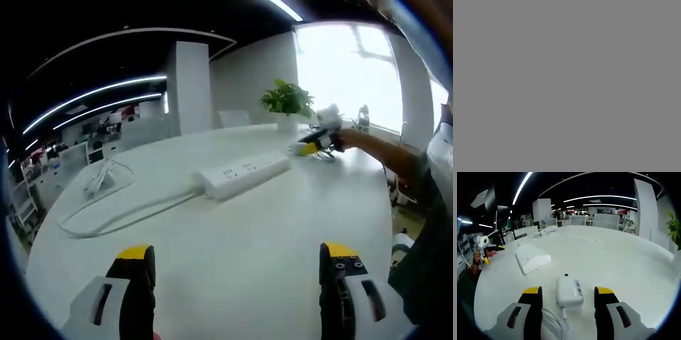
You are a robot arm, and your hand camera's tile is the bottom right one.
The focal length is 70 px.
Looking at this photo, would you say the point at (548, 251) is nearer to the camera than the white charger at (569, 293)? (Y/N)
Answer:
N
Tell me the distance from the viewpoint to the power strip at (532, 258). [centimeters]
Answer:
18.4 cm
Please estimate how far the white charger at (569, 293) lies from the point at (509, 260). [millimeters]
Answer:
305 mm
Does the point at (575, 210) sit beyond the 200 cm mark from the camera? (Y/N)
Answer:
Y
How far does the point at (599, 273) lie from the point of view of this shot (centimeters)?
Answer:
16.3 cm
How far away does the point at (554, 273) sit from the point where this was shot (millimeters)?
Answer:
176 mm
